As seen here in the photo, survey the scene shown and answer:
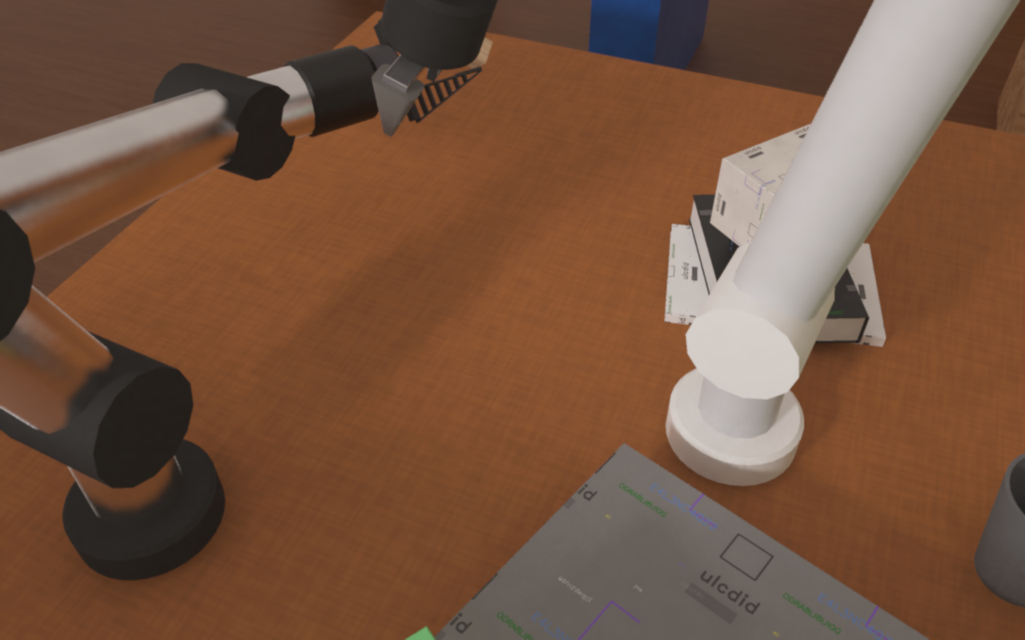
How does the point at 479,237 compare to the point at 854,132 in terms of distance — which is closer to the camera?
the point at 854,132

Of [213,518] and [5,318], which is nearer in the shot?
[5,318]

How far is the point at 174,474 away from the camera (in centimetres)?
63.9

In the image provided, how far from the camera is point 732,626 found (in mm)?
555

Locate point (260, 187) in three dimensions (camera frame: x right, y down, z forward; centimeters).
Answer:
(-27.8, -14.6, 98.2)

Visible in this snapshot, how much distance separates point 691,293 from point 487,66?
1.628 ft

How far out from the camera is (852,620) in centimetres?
55.7

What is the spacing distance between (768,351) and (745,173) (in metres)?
0.207

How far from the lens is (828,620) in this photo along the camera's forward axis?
1.828 feet

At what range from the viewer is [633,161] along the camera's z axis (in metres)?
1.015

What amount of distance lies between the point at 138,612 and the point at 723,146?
2.527ft

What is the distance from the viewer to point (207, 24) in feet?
8.425

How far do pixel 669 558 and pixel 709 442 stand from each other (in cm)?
12.4

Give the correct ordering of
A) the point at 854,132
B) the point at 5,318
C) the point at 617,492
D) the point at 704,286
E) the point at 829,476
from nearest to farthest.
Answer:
1. the point at 5,318
2. the point at 854,132
3. the point at 617,492
4. the point at 829,476
5. the point at 704,286

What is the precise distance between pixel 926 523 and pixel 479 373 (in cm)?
37.6

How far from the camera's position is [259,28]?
254.9cm

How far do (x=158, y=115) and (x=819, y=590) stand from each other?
1.842ft

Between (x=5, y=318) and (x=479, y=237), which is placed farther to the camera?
(x=479, y=237)

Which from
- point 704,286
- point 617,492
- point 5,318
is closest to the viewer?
point 5,318

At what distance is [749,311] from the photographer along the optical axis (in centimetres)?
58.5

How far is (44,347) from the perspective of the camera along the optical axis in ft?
1.615

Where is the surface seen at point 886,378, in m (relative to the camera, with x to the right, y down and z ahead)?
(0.326, 0.051, 0.777)

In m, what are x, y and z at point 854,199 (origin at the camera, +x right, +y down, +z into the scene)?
(0.196, -0.069, 0.512)
